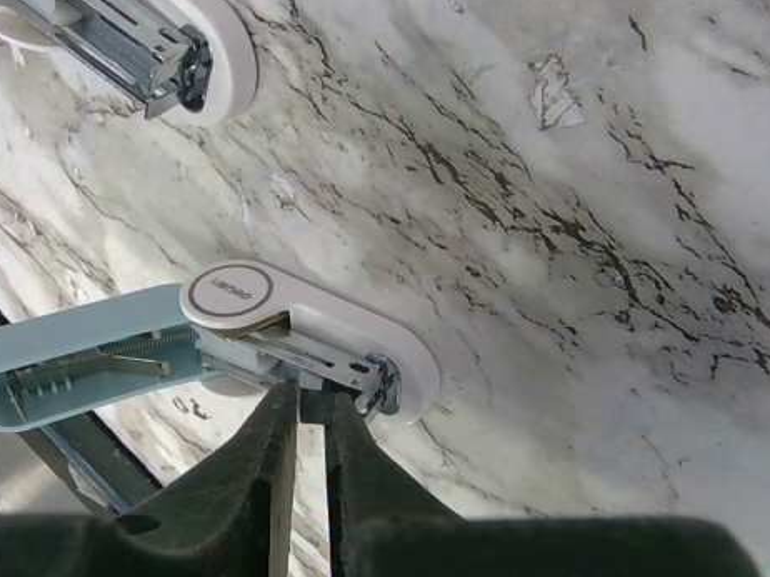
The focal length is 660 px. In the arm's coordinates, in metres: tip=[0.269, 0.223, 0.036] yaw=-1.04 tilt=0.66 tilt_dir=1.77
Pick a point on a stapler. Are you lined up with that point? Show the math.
Stapler: at (247, 322)
Going straight down, the gripper lands at: (320, 400)
Gap right in the picture ≈ -0.023 m
Gap up in the picture ≈ 0.011 m
Picture right, in the arm's axes = (cos(yaw), sin(yaw)) = (cos(-1.04), sin(-1.04)) = (0.506, -0.862)
Picture up, in the arm's axes = (-sin(yaw), cos(yaw)) = (0.862, 0.506)
Move = gap right · picture right + gap up · picture up = -0.023 · (0.506, -0.862) + 0.011 · (0.862, 0.506) = (-0.002, 0.025) m
New position = tip + move = (0.269, 0.223) + (-0.002, 0.025) = (0.267, 0.248) m
Length of the move = √((-0.002)² + 0.025²) = 0.025 m
Lined up (within 0.02 m)? 0.025 ≥ 0.02, so no
